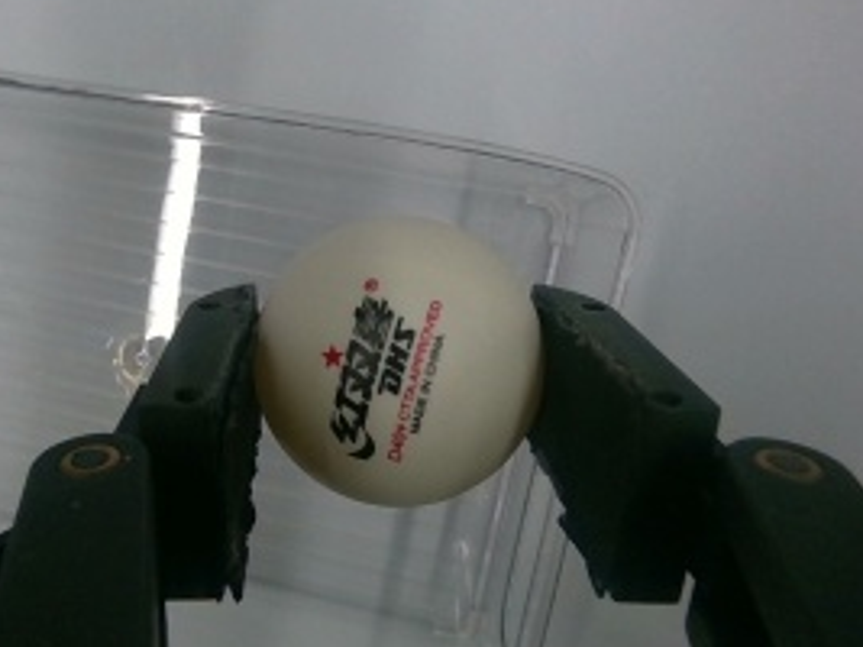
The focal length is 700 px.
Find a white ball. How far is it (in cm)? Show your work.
Pixel: (395, 328)
Opposite edges: (256, 360), (541, 360)
Size in the image = 541 − 256 = 285 px
Physical size ≈ 3.4 cm
Depth = focal length × physical size / size in the image = 700 × 3.4 / 285 = 8.4 cm
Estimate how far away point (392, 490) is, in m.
0.081
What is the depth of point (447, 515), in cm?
23.9
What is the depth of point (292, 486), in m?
0.246
